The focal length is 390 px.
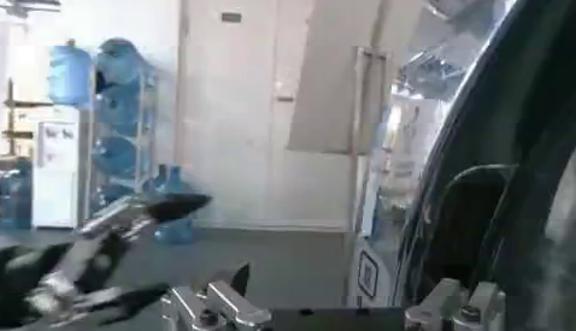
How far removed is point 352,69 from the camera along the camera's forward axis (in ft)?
4.93

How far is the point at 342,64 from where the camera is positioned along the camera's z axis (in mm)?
1486

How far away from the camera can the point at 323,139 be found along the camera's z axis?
1.57 m

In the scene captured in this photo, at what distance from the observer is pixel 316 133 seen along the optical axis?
5.073ft

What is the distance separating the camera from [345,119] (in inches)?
61.47
